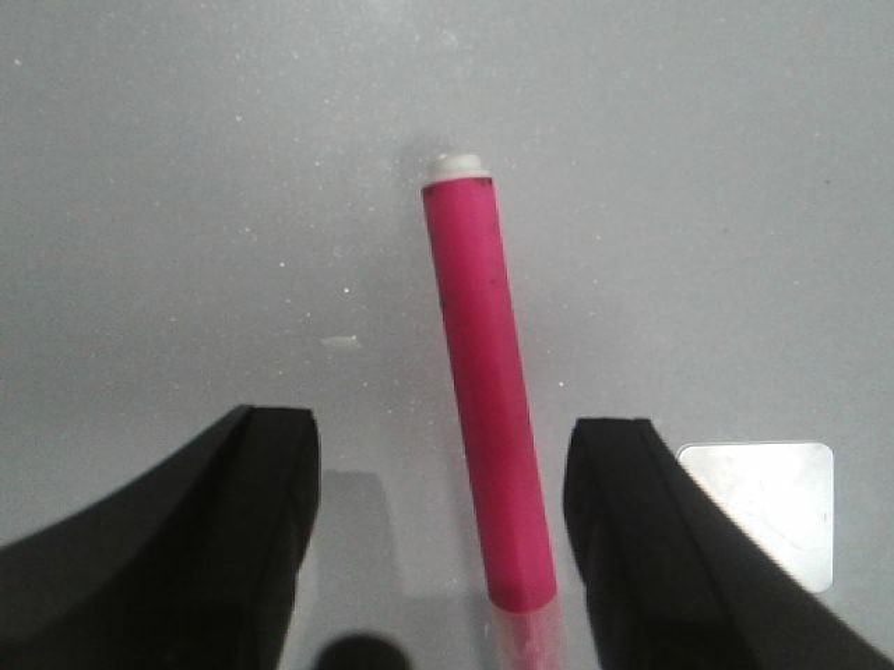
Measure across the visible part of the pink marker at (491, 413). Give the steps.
Real size ~ 1.4 cm
Endpoints: (461, 419), (527, 408)
Size in the image = sqrt((527 - 461)**2 + (419 - 408)**2) = 67 px
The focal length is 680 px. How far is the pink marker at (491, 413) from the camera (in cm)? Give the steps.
Distance from the camera = focal length * real size / size in the image = 680 * 1.4 / 67 = 14.2 cm
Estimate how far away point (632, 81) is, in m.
0.152
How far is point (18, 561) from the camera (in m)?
0.069
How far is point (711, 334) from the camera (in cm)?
15.4
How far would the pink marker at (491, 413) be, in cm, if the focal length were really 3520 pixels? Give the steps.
Distance from the camera = focal length * real size / size in the image = 3520 * 1.4 / 67 = 73.6 cm
